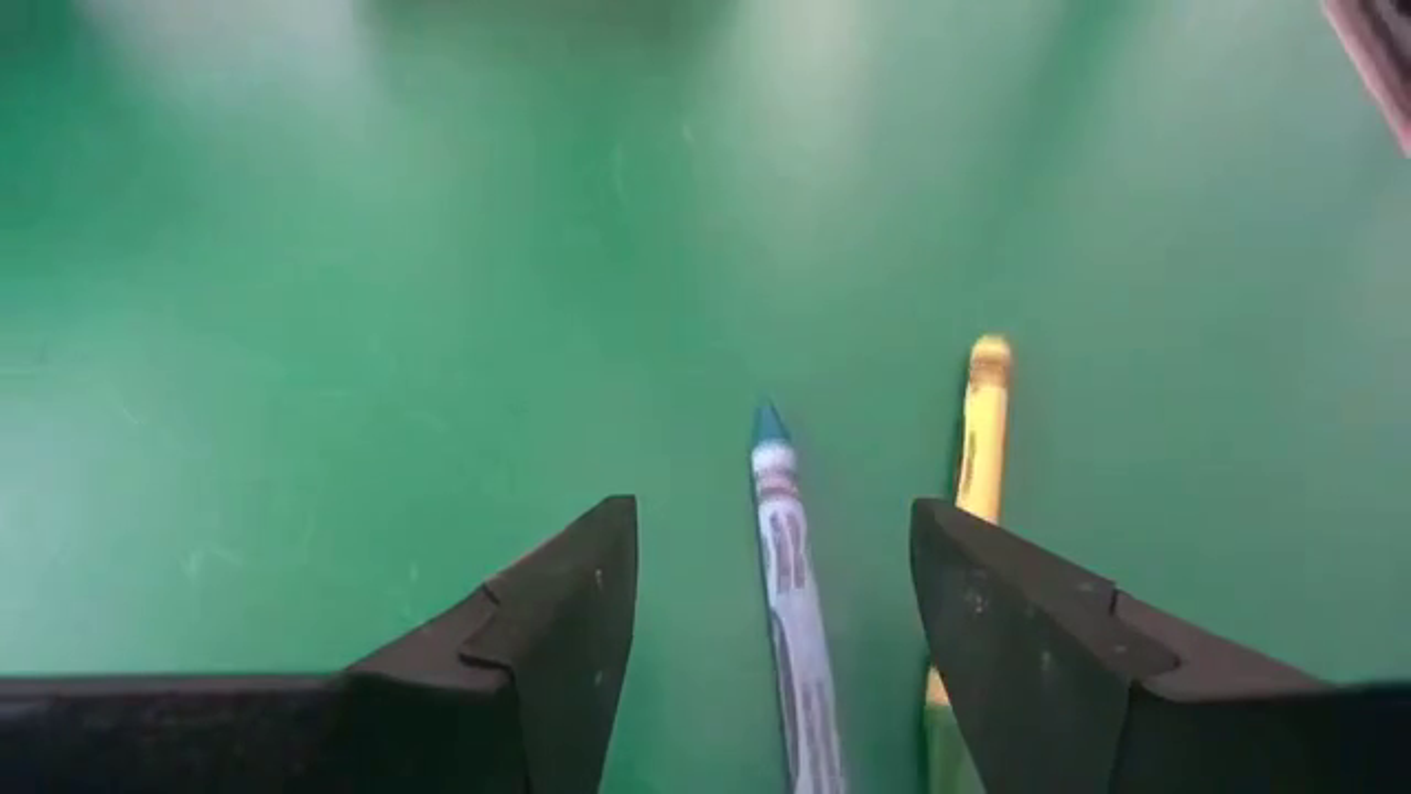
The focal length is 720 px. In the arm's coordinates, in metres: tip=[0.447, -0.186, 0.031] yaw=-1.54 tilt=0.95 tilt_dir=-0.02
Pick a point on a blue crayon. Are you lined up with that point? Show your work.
Blue crayon: pixel (790, 585)
Where the gripper would land if lowered straight down: (760, 580)
Error right in the picture ≈ 0.005 m
Error up in the picture ≈ -0.001 m
Picture right, in the arm's axes = (cos(yaw), sin(yaw)) = (cos(-1.54), sin(-1.54)) = (0.031, -1.000)
Picture up, in the arm's axes = (-sin(yaw), cos(yaw)) = (1.000, 0.031)
Move = error right × picture right + error up × picture up = 0.005 × (0.031, -1.000) + (-0.001) × (1.000, 0.031) = (-0.001, -0.005) m
New position = tip + move = (0.447, -0.186) + (-0.001, -0.005) = (0.446, -0.191) m
Length of the move = √((-0.001)² + (-0.005)²) = 0.005 m
Lined up (within 0.02 m)? 0.005 < 0.02, so yes
